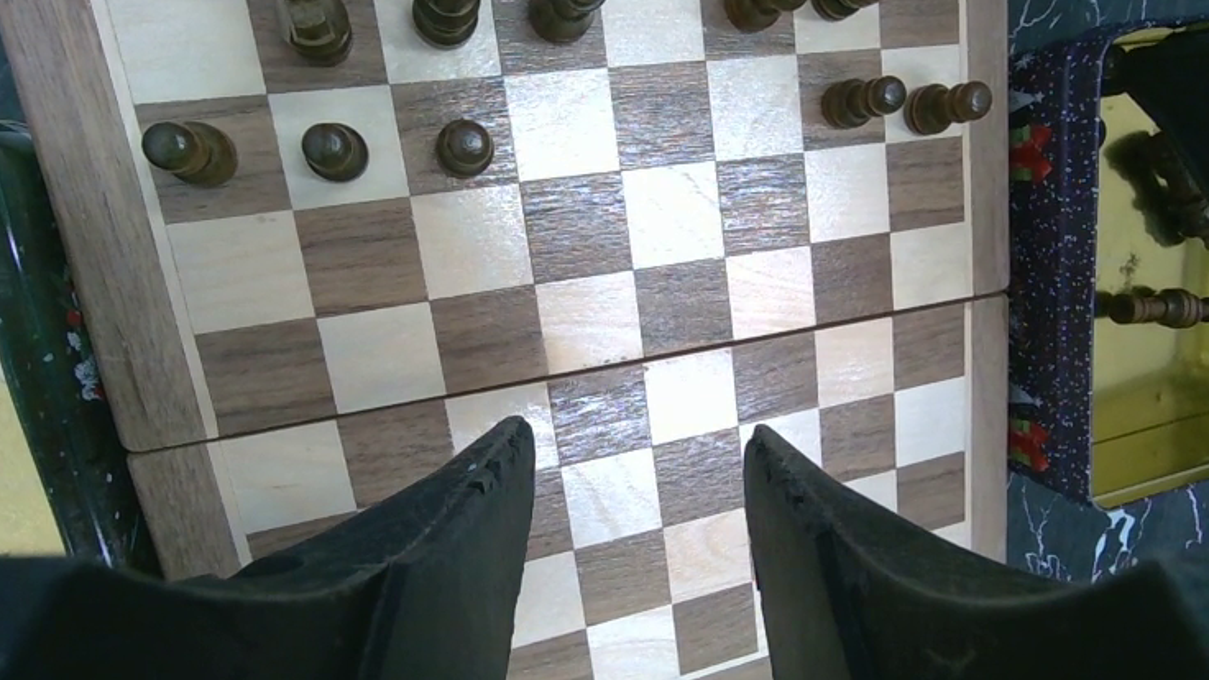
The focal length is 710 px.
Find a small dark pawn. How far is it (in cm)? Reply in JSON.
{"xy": [334, 143], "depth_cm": 16.6}
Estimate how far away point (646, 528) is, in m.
0.238
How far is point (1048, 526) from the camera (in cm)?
32.7
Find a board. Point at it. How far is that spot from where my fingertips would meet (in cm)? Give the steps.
Where the fingertips would meet: pixel (636, 436), depth ≈ 14.9 cm
Board: pixel (705, 270), depth ≈ 22.6 cm
Ahead = object depth - fingertip depth = 22.6 - 14.9 = 7.7 cm
Right of the fingertips ≈ 2.1 cm
Down from the fingertips ≈ -4.4 cm
Total distance = √(ahead² + right² + down²) = √(7.7² + 2.1² + (-4.4)²) = 9.1 cm
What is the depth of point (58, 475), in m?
0.163
